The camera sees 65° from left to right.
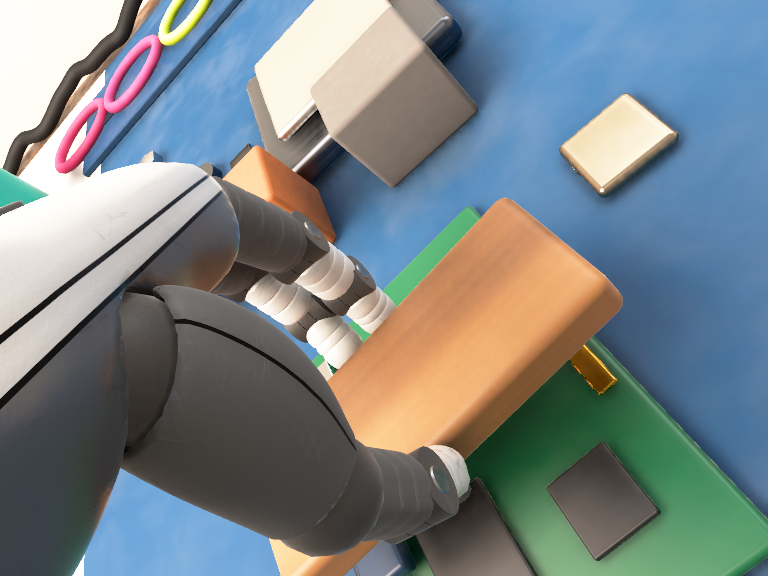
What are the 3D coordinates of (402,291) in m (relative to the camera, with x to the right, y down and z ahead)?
(0.008, 0.002, 0.274)

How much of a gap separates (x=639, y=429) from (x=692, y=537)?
0.107 ft

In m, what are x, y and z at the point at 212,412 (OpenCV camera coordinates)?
(-0.024, 0.017, 0.083)

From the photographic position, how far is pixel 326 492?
0.325 ft

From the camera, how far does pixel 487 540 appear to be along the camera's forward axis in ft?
0.647

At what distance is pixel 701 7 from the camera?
24.0cm

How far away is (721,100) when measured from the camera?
218 millimetres

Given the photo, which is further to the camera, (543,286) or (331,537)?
(543,286)

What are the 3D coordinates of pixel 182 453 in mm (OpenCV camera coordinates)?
(-28, 23, 83)

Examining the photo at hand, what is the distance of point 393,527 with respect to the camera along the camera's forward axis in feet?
0.399

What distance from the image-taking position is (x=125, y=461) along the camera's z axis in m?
0.084

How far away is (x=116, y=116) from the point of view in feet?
2.168

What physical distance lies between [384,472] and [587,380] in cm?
10.6

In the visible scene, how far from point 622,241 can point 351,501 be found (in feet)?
0.518

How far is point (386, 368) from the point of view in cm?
18.7

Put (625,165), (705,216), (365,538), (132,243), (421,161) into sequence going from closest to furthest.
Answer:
(132,243) → (365,538) → (705,216) → (625,165) → (421,161)

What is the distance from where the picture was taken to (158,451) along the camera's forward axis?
0.269ft

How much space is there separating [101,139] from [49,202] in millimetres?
642

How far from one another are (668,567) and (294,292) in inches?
5.27

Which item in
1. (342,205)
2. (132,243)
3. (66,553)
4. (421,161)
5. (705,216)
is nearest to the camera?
(66,553)

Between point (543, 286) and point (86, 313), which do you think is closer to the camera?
point (86, 313)

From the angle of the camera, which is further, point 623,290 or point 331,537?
point 623,290
